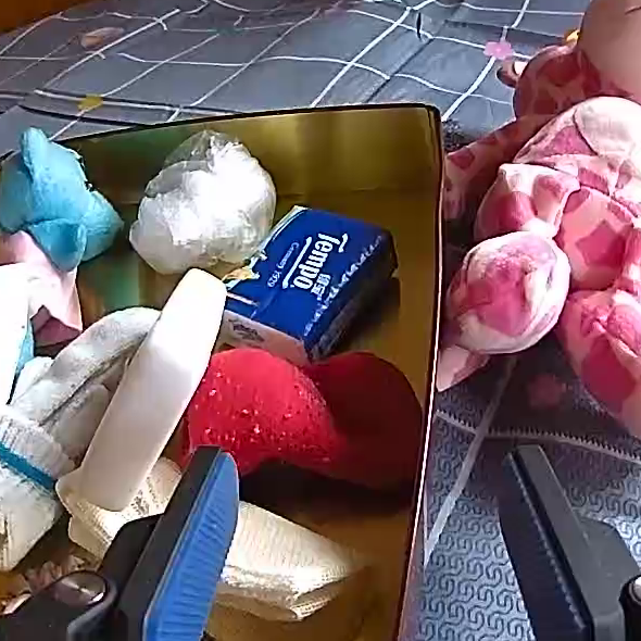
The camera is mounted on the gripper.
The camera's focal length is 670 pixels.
The gripper is over the Tempo tissue pack at (312, 274) and must go to the pink spotted plush at (600, 220). Which way across the image should it move, left or right?

right

If this photo is mirrored horizontally, which side of the Tempo tissue pack at (312, 274) will the pink spotted plush at (600, 220) be on, right or left?

left

